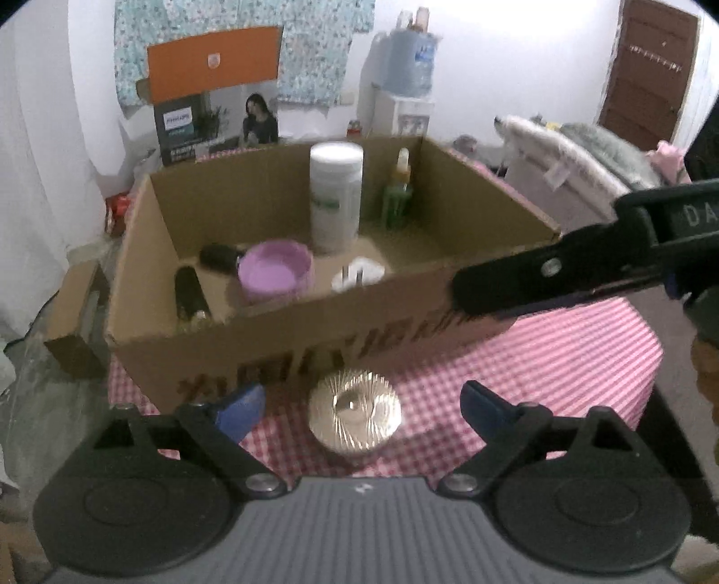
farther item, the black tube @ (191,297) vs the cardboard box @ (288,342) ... the black tube
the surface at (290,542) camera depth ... 5 centimetres
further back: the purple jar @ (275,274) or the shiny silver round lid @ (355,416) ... the purple jar
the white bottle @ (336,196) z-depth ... 31 centimetres
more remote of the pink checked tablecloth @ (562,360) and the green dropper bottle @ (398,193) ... the green dropper bottle
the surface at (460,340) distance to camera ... 27 centimetres
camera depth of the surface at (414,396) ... 25 centimetres
